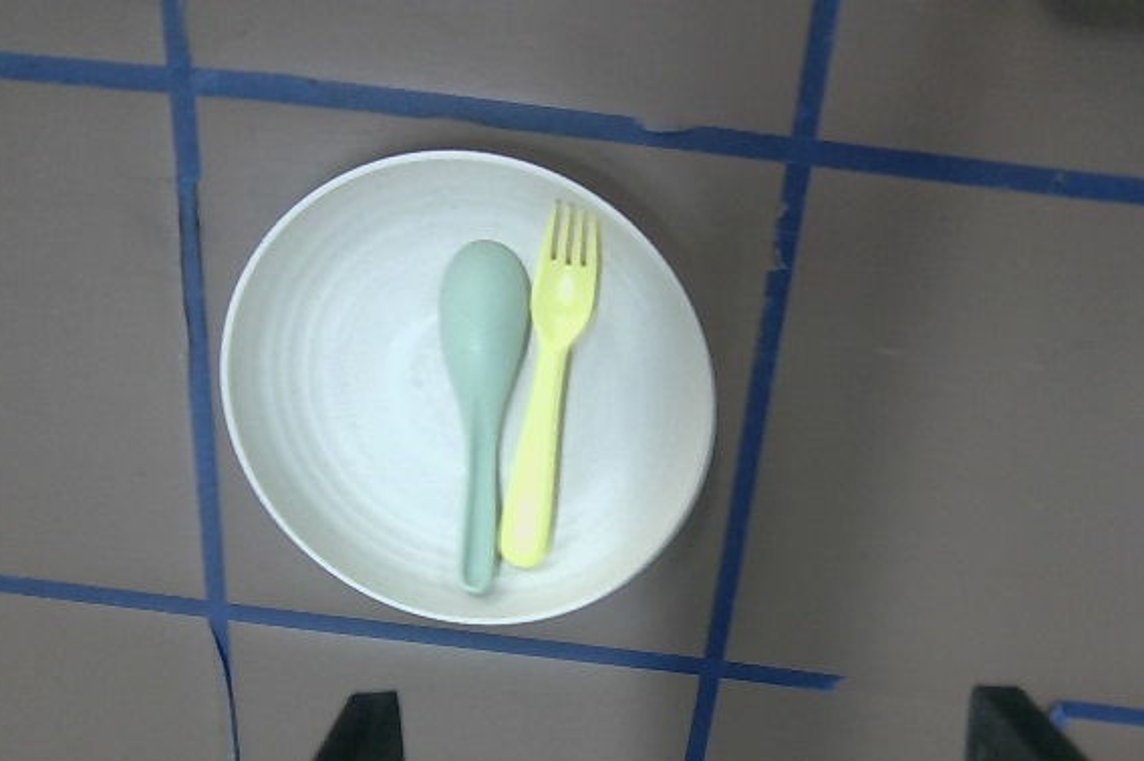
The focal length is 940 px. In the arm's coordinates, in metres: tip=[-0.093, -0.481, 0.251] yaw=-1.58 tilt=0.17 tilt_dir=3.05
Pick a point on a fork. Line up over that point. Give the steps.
Fork: at (564, 286)
Spot straight below the gripper: (662, 351)
Offset right in the picture ≈ -0.038 m
Offset up in the picture ≈ 0.030 m
Picture right, in the arm's axes = (cos(yaw), sin(yaw)) = (cos(-1.58), sin(-1.58)) = (-0.009, -1.000)
Picture up, in the arm's axes = (-sin(yaw), cos(yaw)) = (1.000, -0.009)
Move = offset right × picture right + offset up × picture up = -0.038 × (-0.009, -1.000) + 0.030 × (1.000, -0.009) = (0.030, 0.038) m
New position = tip + move = (-0.093, -0.481) + (0.030, 0.038) = (-0.063, -0.443) m
Length of the move = √(0.030² + 0.038²) = 0.048 m
Lined up before moving (within 0.02 m)? 0.048 ≥ 0.02, so no
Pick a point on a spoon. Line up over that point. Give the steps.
Spoon: at (484, 282)
Spot straight below the gripper: (662, 351)
Offset right in the picture ≈ -0.070 m
Offset up in the picture ≈ 0.031 m
Picture right, in the arm's axes = (cos(yaw), sin(yaw)) = (cos(-1.58), sin(-1.58)) = (-0.009, -1.000)
Picture up, in the arm's axes = (-sin(yaw), cos(yaw)) = (1.000, -0.009)
Move = offset right × picture right + offset up × picture up = -0.070 × (-0.009, -1.000) + 0.031 × (1.000, -0.009) = (0.032, 0.070) m
New position = tip + move = (-0.093, -0.481) + (0.032, 0.070) = (-0.061, -0.411) m
Length of the move = √(0.032² + 0.070²) = 0.077 m
Lined up before moving (within 0.02 m)? 0.077 ≥ 0.02, so no
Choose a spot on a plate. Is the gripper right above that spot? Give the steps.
Plate: at (345, 431)
Spot straight below the gripper: (662, 351)
Offset right in the picture ≈ -0.136 m
Offset up in the picture ≈ -0.033 m
Picture right, in the arm's axes = (cos(yaw), sin(yaw)) = (cos(-1.58), sin(-1.58)) = (-0.009, -1.000)
Picture up, in the arm's axes = (-sin(yaw), cos(yaw)) = (1.000, -0.009)
Move = offset right × picture right + offset up × picture up = -0.136 × (-0.009, -1.000) + (-0.033) × (1.000, -0.009) = (-0.032, 0.136) m
New position = tip + move = (-0.093, -0.481) + (-0.032, 0.136) = (-0.125, -0.345) m
Length of the move = √((-0.032)² + 0.136²) = 0.140 m
Lined up (within 0.02 m)? 0.140 ≥ 0.02, so no
